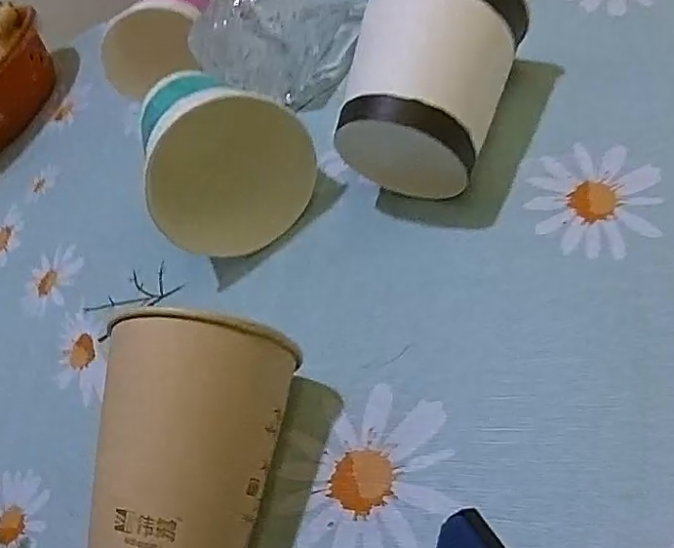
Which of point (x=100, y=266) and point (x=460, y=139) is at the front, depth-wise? Point (x=460, y=139).
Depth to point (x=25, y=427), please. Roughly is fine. ~11 in.
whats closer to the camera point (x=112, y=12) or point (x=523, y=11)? Point (x=523, y=11).
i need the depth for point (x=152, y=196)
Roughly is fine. ~9 in.
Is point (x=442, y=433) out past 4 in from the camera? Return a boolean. True
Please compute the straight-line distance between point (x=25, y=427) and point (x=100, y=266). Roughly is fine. ~4 in.
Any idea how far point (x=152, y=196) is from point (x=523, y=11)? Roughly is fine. ~7 in.
